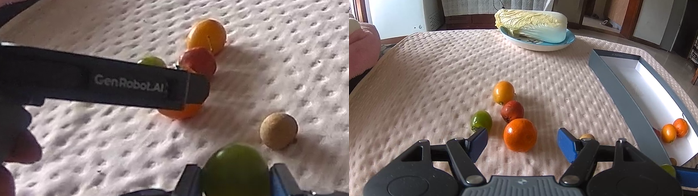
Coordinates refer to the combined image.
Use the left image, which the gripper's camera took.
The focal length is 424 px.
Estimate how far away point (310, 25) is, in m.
0.389
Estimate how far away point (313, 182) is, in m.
0.241
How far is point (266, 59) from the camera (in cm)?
35.8
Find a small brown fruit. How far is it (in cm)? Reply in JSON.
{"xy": [279, 131], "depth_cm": 26.2}
